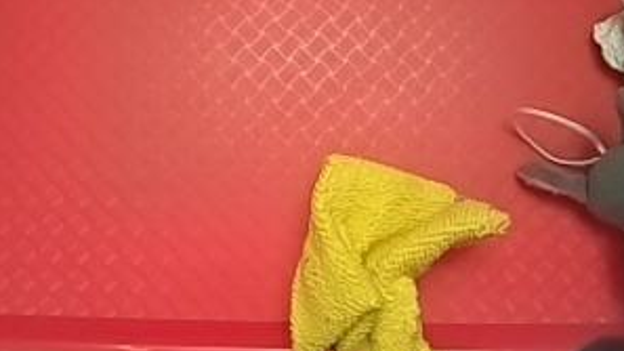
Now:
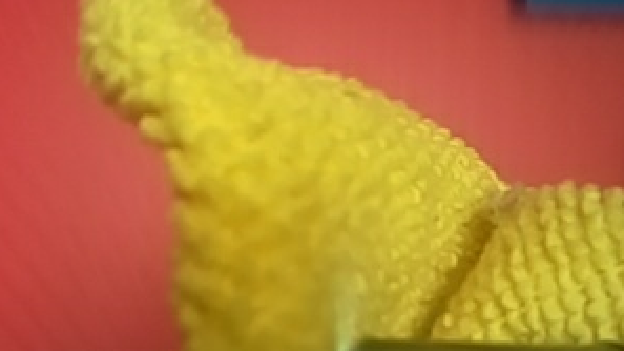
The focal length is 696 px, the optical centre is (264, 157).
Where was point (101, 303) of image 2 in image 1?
[144, 23]
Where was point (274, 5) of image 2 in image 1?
out of view
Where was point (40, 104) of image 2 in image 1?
out of view
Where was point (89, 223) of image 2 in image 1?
out of view
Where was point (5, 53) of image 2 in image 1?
out of view
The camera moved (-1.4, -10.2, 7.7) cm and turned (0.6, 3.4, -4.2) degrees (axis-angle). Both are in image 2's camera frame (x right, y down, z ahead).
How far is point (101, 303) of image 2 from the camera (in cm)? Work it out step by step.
In image 1: (144, 23)
Lens distortion: small
Corrected for the turn = (144, 23) rotated by (-0.6, -3.4, 4.2) degrees = (111, 19)
Shift in y = 19 − 303 = -284 px
Pixels from centre = 19 − 157 = -138 px
Depth = (focal length × move down − pixels from centre × move ahead) ÷ shift = (696 × (-10.2) − (-138) × 7.7) ÷ (-284) = (-7099.2 − (-1062.6)) ÷ (-284) = -6036.6 ÷ (-284) = 21.3 cm
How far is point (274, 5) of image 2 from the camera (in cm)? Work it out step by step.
In image 1: out of view, so can't triangulate
Depth by eye ≈ 22.3 cm
